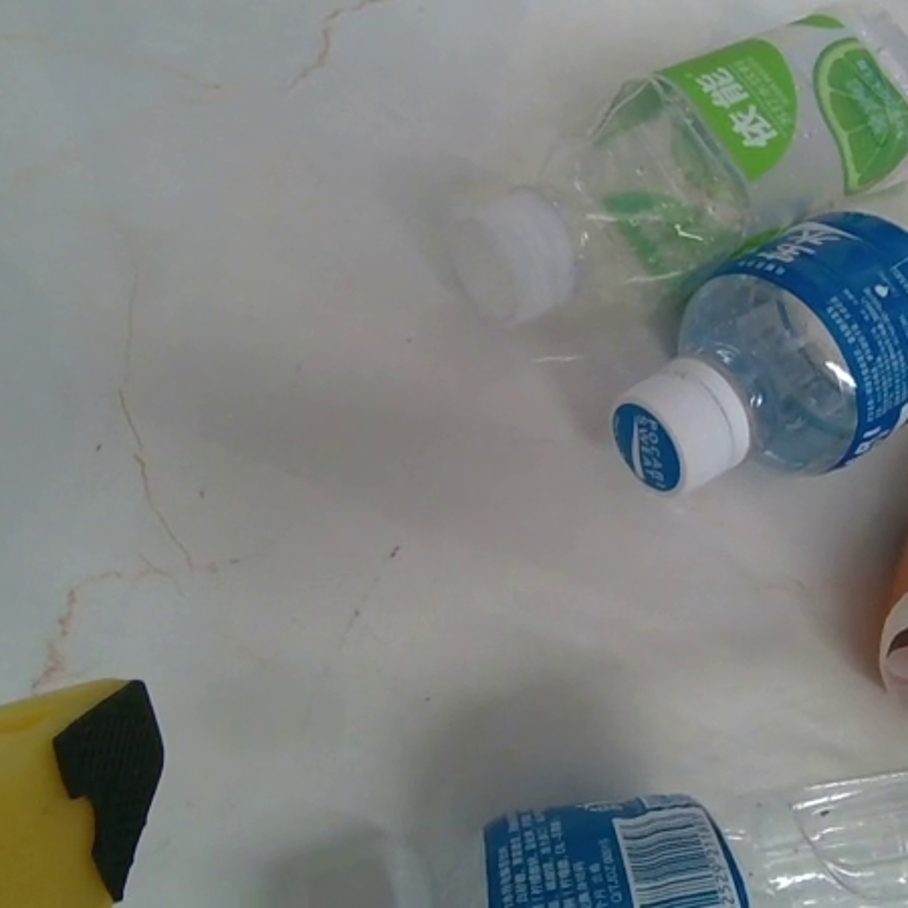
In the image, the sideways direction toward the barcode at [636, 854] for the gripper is right.
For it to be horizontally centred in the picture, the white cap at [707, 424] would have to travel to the left.
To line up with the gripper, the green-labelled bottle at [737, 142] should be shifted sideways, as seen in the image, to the left.
